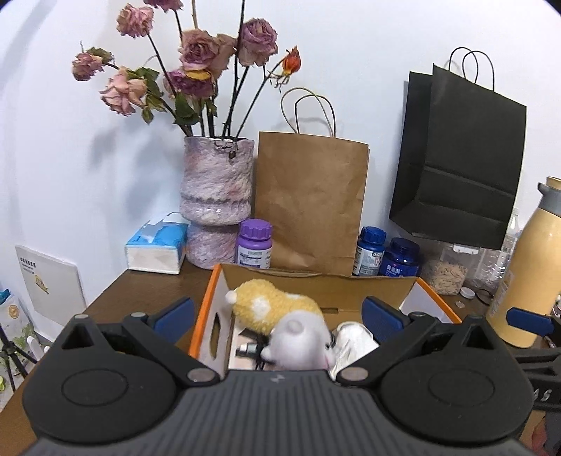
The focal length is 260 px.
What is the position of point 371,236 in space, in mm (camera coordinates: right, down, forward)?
(184, 5, 501)

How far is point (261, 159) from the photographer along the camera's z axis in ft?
1.55

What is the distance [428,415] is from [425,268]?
54.7 centimetres

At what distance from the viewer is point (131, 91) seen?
28.8 cm

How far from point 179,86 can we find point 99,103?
388 millimetres

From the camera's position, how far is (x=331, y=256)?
1.607 ft

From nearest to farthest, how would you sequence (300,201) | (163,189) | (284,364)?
(284,364) < (300,201) < (163,189)

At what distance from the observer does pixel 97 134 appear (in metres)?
0.51

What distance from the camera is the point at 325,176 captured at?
0.45m

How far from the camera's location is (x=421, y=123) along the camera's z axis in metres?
0.40

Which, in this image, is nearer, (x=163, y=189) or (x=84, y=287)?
(x=163, y=189)

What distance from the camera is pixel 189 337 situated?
308mm

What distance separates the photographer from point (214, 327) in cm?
27.7

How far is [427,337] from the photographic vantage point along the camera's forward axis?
0.08 meters

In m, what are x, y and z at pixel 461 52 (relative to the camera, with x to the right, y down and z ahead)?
(0.430, -0.427, 0.386)

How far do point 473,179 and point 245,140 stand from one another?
1.420ft

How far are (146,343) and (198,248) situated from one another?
41.2 centimetres

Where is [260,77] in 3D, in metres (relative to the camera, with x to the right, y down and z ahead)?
(-0.037, -0.315, 0.461)

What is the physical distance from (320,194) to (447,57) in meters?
0.46

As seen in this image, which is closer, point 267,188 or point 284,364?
point 284,364

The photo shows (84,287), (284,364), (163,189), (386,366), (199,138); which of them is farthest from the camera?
(84,287)

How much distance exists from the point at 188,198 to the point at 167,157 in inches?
6.86
